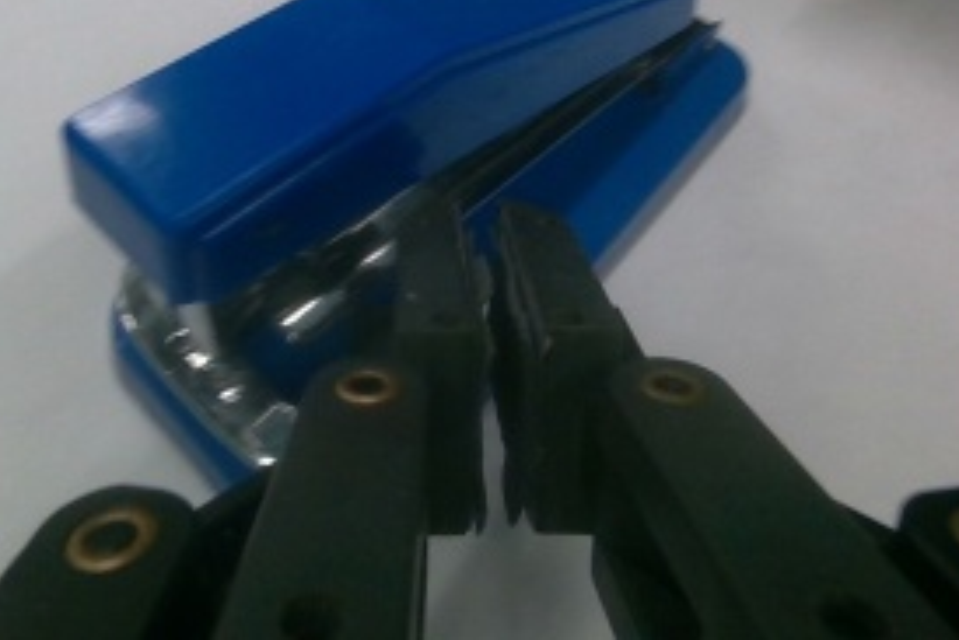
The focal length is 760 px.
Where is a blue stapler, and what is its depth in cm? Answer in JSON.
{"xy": [470, 78], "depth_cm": 9.8}
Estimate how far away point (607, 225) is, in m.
0.13
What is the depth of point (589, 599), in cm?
10.5
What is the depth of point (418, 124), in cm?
9.4
